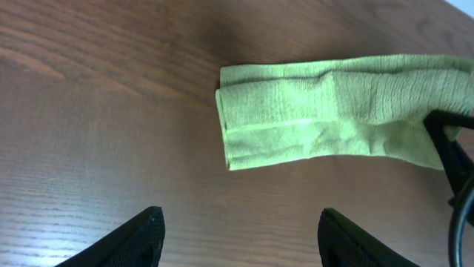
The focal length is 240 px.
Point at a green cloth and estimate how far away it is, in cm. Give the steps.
Pixel: (305, 110)
Endpoints: (344, 60), (345, 154)
Span in pixels = sqrt((345 - 344)^2 + (154 - 60)^2) = 94 px
Actual span: about 12.5 cm
Depth = focal length * actual span / span in pixels = 240 * 12.5 / 94 = 31.9 cm
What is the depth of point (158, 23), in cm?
27.8
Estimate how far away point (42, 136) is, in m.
0.229
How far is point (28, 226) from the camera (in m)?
0.220
